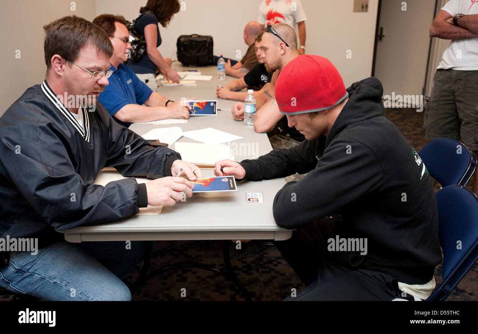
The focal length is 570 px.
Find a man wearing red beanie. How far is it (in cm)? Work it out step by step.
Pixel: (348, 192)
Edge pixels: (298, 57), (390, 299)
Apparent size = √((390 - 298)² + (299 - 57)²) = 259 px
Actual size ≈ 82.6 cm
Depth = focal length · actual size / apparent size = 570 · 82.6 / 259 = 181.8 cm
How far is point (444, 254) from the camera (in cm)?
184.7
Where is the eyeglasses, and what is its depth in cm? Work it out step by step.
Pixel: (96, 73)
Edge pixels: (65, 60), (110, 76)
Apparent size = √((110 - 65)² + (76 - 60)²) = 48 px
Actual size ≈ 16.4 cm
Depth = focal length · actual size / apparent size = 570 · 16.4 / 48 = 194.8 cm
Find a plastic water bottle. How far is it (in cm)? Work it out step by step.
Pixel: (249, 108)
Edge pixels: (248, 125), (250, 89)
Apparent size = √((250 - 248)² + (125 - 89)²) = 36 px
Actual size ≈ 17.9 cm
Depth = focal length · actual size / apparent size = 570 · 17.9 / 36 = 283.4 cm
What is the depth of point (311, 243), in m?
2.102
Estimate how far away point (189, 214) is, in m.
1.849
